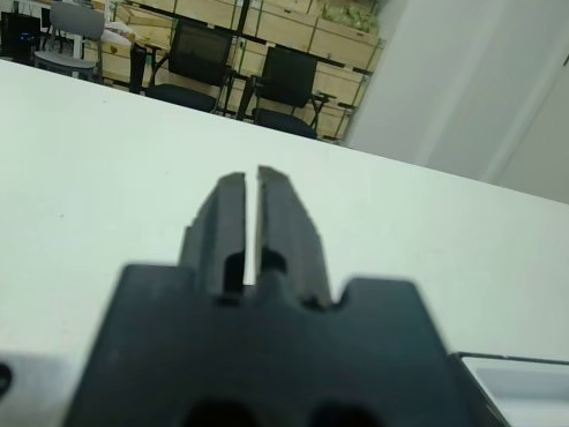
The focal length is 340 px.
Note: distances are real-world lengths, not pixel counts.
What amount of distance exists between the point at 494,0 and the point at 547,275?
266.1 centimetres

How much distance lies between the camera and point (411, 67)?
2576mm

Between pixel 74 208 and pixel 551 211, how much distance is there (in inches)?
32.94

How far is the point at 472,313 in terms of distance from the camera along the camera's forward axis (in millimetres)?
294

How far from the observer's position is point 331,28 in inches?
105.79

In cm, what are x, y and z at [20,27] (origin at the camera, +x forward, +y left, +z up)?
(255.1, 217.9, 154.7)

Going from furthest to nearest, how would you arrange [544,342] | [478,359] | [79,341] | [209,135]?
[209,135], [544,342], [478,359], [79,341]

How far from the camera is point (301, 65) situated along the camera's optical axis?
8.147ft

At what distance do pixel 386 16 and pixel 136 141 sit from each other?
111.95 inches

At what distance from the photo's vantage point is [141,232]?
0.245 m

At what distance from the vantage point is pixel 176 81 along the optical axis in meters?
2.457

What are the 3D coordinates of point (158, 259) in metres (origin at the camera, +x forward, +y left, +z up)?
(0.224, 0.085, -0.031)

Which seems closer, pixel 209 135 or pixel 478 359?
pixel 478 359

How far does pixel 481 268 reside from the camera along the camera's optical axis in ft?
1.240

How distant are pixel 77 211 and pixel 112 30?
2.767 m

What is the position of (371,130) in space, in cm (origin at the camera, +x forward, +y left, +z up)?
(278.1, -67.9, 65.6)

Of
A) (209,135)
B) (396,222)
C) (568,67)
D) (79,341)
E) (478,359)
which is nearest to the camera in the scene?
(79,341)

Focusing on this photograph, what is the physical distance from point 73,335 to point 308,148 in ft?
1.678

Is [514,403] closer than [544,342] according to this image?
Yes

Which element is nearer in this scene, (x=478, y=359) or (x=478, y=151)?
(x=478, y=359)

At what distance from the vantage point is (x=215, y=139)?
499 mm

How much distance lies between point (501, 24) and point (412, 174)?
2407 millimetres

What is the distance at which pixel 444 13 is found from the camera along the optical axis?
242.2 cm
